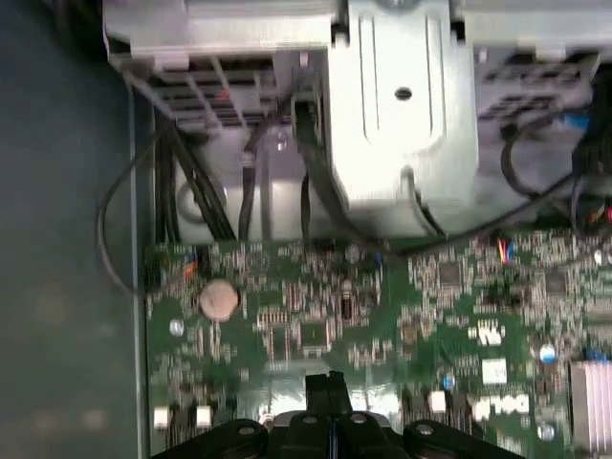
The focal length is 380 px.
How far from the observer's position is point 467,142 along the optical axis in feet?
0.402

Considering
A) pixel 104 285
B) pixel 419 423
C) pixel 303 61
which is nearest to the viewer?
pixel 419 423

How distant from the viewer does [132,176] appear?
0.193 metres

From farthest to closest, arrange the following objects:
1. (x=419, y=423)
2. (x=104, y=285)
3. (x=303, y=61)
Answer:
1. (x=104, y=285)
2. (x=303, y=61)
3. (x=419, y=423)

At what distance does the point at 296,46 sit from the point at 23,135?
3.61 inches

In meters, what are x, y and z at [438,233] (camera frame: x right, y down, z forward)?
(0.073, 0.000, 0.207)

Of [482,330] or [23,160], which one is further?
[482,330]

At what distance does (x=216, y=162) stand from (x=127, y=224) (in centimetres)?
6.2

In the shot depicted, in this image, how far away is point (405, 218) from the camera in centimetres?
21.7

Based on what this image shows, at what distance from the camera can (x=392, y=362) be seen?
7.93 inches

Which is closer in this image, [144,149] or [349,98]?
[349,98]

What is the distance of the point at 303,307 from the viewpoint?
20.2 cm

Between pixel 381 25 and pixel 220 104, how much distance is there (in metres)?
0.082

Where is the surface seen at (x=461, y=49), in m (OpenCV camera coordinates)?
(0.052, -0.061, 0.125)

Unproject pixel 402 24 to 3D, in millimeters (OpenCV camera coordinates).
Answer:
(32, -69, 124)

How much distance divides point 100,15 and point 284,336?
0.160m

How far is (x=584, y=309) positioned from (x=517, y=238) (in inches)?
2.08

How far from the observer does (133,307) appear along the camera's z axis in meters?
0.192

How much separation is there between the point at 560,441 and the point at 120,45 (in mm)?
276

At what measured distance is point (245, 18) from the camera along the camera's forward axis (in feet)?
0.411

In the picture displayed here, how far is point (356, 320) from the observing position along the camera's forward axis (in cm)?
20.2

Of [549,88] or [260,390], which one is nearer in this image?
[549,88]

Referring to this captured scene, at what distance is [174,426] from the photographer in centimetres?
19.0
